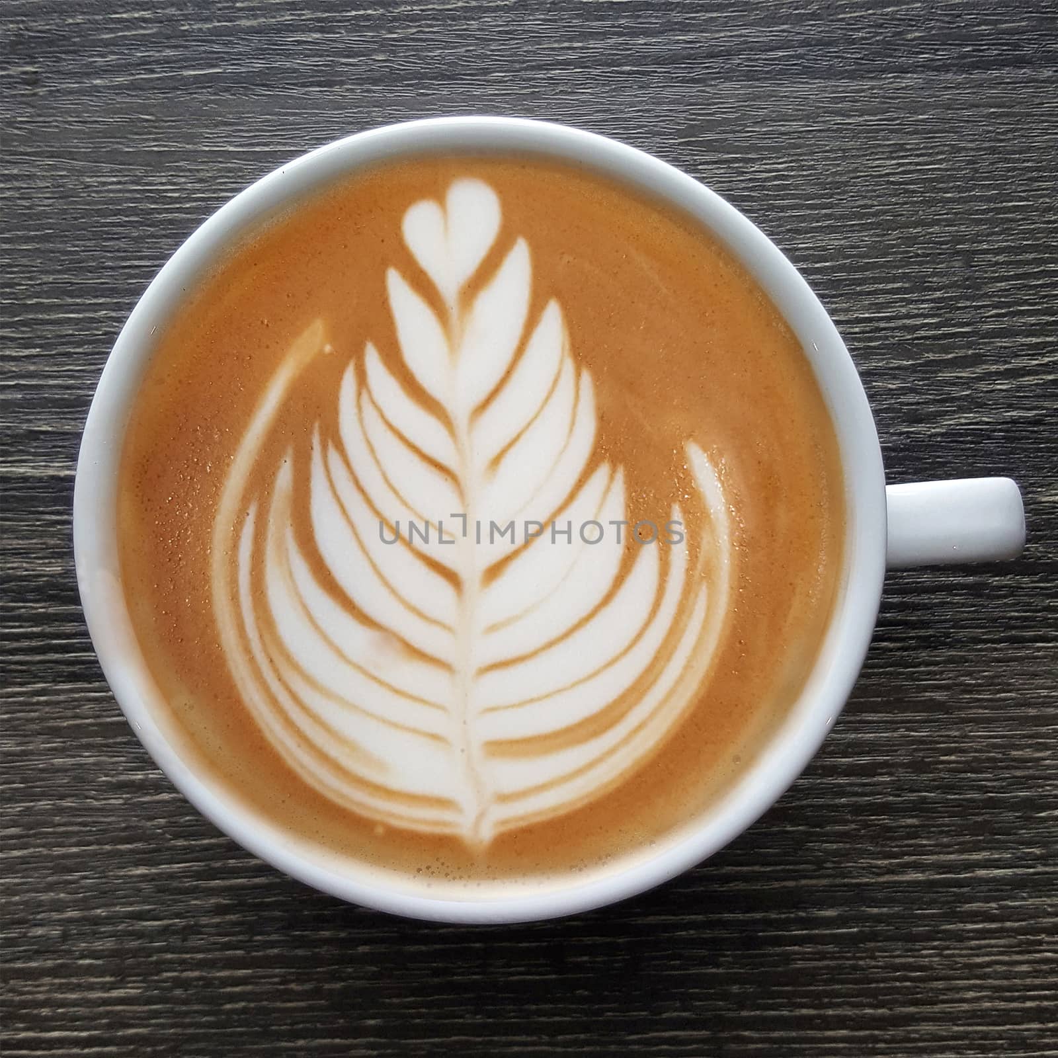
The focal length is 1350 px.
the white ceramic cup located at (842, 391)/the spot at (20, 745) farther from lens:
The spot at (20, 745)
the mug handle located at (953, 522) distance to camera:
18.4 centimeters
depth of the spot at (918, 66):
21.8 centimeters
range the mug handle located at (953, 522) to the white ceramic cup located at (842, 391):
2.4 centimeters
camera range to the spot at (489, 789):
18.5 centimeters
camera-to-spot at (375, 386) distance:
18.3 centimeters
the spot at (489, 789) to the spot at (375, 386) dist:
5.7 centimeters
